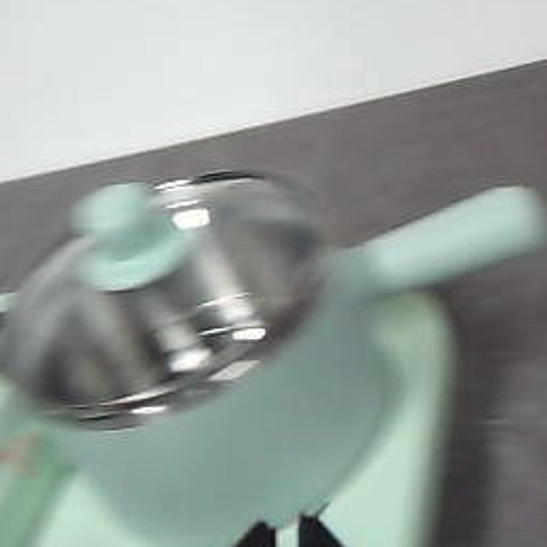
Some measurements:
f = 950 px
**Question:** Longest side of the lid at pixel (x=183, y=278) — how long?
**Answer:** 14.8 cm

